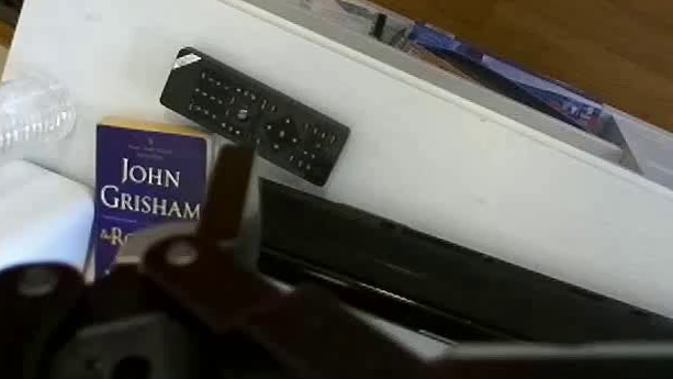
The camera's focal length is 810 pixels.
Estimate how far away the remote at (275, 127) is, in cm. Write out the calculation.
Actual size: about 16.0 cm
Edge pixels: (170, 73), (336, 158)
Size in the image = sqrt((336 - 170)^2 + (158 - 73)^2) = 186 px
Distance = focal length * actual size / size in the image = 810 * 16.0 / 186 = 69.7 cm
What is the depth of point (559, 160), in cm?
65.1
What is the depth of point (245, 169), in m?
0.146
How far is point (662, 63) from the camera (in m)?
1.217
